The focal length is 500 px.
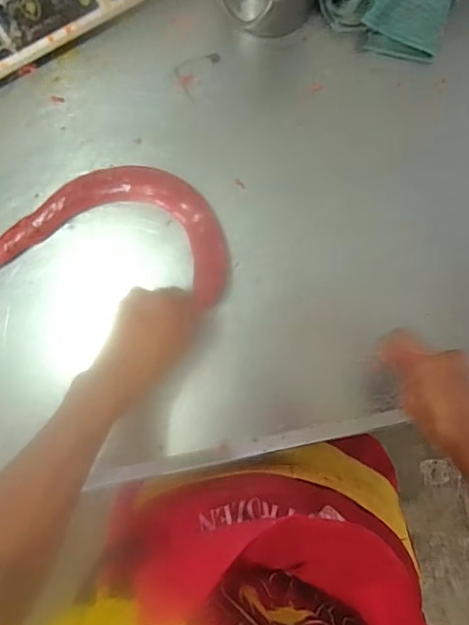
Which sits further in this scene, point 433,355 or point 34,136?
point 34,136

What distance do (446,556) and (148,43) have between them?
142.2cm

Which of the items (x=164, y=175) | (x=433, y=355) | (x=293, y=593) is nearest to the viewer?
(x=293, y=593)

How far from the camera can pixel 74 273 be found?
58.2 cm

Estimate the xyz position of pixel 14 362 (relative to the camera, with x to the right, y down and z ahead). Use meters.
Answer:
(-0.250, 0.056, 0.591)

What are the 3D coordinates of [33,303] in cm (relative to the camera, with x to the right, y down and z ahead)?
(-22.6, -1.2, 58.2)

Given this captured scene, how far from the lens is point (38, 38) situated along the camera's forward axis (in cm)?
54.9

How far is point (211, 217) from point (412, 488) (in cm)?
117.5

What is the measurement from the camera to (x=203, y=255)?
1.839 feet

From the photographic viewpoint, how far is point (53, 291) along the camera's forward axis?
583mm

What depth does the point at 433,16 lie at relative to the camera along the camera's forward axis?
0.545m

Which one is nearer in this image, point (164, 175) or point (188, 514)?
point (188, 514)

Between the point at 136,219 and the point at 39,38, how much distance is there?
21.7 centimetres

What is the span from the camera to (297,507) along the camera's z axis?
0.455 m

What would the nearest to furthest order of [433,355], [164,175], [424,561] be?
[433,355] → [164,175] → [424,561]

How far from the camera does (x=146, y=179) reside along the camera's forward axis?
1.831 ft

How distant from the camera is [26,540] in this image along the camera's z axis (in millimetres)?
368

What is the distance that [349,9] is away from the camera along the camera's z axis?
55.1 centimetres

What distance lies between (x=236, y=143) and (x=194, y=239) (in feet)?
0.556

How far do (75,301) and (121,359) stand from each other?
17.1 cm

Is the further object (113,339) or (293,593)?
(113,339)

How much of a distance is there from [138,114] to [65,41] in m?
0.107

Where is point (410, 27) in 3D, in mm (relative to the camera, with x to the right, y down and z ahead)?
(201, -326, 548)
